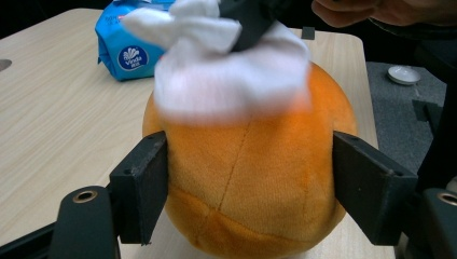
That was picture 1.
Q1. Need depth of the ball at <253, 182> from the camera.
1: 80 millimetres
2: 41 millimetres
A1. 1

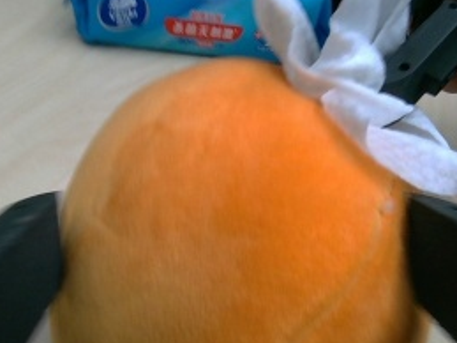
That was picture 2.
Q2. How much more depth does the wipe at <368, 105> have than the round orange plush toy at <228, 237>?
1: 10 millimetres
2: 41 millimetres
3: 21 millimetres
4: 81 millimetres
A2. 3

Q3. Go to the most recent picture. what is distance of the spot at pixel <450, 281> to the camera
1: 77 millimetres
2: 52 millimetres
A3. 1

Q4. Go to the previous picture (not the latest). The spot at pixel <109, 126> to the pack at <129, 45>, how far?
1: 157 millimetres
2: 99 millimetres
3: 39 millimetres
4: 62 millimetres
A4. 2

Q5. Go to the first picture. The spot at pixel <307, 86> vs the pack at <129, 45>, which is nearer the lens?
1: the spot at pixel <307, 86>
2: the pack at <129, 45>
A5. 1

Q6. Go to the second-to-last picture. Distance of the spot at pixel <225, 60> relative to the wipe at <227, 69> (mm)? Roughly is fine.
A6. 4 millimetres.

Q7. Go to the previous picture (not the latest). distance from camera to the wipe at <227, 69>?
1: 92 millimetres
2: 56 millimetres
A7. 1

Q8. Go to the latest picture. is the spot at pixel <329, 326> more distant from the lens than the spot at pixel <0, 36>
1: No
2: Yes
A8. 1

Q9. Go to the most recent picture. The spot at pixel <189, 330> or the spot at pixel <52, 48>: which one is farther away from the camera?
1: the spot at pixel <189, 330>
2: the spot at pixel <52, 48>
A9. 2

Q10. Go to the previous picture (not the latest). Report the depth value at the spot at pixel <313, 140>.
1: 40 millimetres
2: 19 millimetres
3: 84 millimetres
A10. 3

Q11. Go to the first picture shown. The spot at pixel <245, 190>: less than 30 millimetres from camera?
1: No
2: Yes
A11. 1

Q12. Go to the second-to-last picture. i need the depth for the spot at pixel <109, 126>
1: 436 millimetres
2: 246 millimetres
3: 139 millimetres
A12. 2

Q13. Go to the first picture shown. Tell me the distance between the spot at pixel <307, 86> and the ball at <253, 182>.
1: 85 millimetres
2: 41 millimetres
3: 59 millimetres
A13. 2

